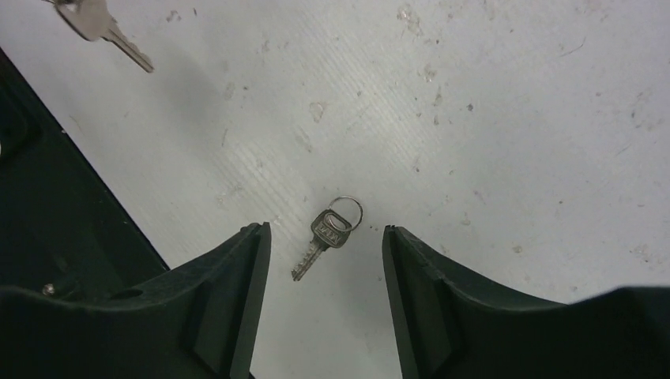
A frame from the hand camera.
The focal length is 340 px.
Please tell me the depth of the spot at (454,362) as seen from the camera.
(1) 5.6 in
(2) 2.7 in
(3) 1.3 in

2

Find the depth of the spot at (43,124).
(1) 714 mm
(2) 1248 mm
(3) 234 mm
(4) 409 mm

3

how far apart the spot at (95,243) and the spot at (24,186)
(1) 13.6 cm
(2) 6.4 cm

2

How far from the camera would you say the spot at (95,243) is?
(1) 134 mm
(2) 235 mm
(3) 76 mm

2

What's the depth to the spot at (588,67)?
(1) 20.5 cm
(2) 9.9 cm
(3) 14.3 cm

1

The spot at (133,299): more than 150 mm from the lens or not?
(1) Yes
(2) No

2

